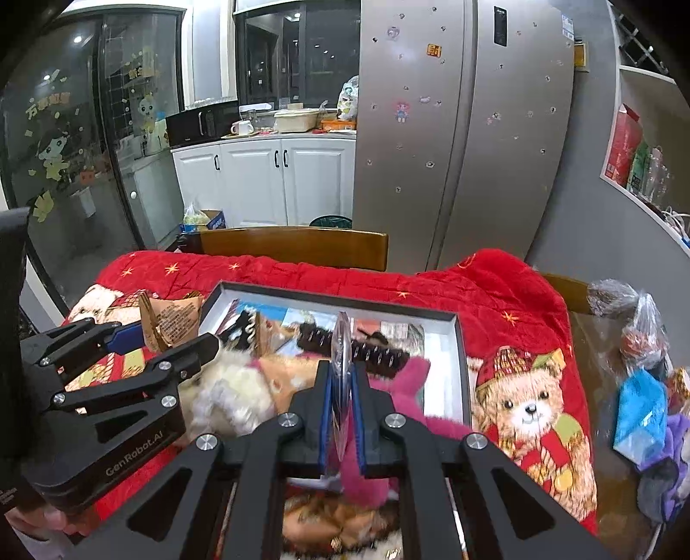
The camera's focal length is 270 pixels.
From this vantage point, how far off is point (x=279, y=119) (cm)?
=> Approx. 129.6 cm.
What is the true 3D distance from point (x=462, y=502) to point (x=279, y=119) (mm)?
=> Approx. 1722 mm.
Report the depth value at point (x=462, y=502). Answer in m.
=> Approx. 0.051 m.
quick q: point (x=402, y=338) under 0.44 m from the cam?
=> Yes.
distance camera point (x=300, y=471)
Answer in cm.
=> Approx. 6.5 cm.
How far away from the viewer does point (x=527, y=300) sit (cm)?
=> Approx. 34.6 cm.
